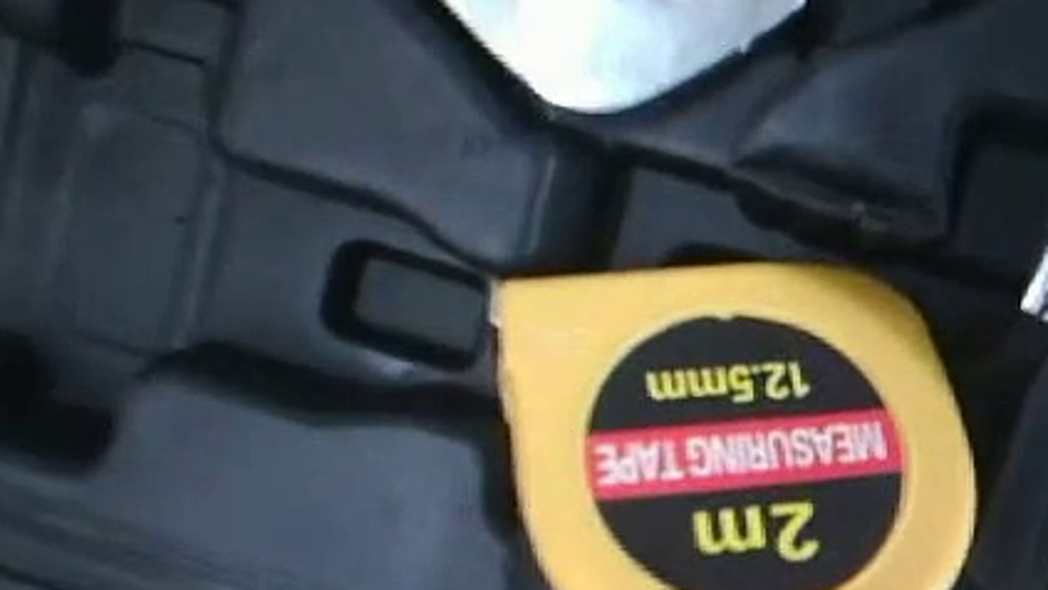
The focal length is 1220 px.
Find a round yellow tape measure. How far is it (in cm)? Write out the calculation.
Position in the image: (742, 444)
Opposite edges: (522, 499), (971, 468)
Span in the image = sqrt((971 - 522)^2 + (499 - 468)^2) = 450 px
Actual span: about 5.8 cm
Depth = focal length * actual span / span in the image = 1220 * 5.8 / 450 = 15.7 cm
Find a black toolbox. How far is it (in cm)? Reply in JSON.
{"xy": [206, 184], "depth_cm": 19.9}
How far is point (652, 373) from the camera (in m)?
0.16
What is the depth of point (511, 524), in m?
0.17
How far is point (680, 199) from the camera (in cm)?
18.5
